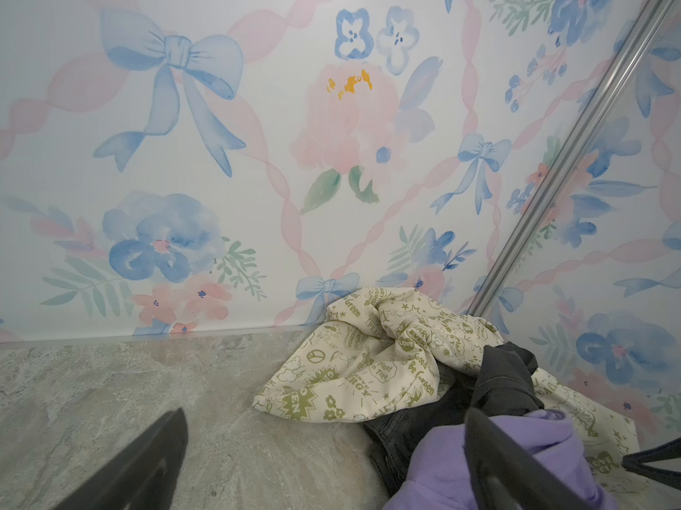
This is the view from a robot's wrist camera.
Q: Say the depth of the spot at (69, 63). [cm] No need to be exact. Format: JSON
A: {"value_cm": 28}
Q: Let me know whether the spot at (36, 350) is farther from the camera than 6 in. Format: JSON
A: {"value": true}
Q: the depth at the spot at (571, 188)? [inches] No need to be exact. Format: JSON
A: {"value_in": 28}
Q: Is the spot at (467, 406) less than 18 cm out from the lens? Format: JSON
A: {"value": false}
